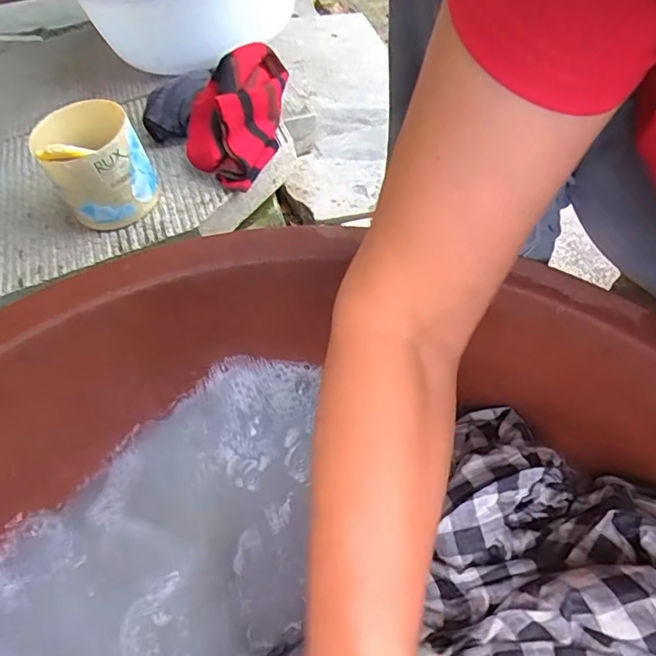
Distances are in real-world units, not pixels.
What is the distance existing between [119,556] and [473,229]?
349 mm

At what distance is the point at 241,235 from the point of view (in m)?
0.41

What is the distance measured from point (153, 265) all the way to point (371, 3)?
1.05 metres

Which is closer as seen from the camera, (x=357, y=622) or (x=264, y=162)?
(x=357, y=622)

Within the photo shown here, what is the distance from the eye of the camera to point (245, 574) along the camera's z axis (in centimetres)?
38.1

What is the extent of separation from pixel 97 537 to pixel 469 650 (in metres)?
0.28

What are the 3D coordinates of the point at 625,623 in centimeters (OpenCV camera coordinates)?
(16.4, 16.3, 28.0)

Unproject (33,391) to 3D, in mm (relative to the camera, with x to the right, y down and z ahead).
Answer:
(-219, 47, 377)

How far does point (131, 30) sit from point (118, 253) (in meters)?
0.34

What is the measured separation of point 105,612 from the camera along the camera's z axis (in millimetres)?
363

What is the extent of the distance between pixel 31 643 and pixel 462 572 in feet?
0.99

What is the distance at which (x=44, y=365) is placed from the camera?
0.37 m

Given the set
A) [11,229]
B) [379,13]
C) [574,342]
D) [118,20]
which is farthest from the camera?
[379,13]

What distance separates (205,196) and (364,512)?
446mm

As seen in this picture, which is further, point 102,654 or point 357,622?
point 102,654

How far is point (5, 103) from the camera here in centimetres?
76.9

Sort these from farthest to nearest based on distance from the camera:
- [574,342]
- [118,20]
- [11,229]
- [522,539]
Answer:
1. [118,20]
2. [11,229]
3. [574,342]
4. [522,539]

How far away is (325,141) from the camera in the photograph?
30.89 inches

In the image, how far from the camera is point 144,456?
0.43 metres

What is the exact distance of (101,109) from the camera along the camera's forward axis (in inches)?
21.40

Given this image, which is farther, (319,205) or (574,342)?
(319,205)

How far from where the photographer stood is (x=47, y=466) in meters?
0.41

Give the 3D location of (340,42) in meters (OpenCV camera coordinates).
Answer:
(0.024, -0.550, 0.976)
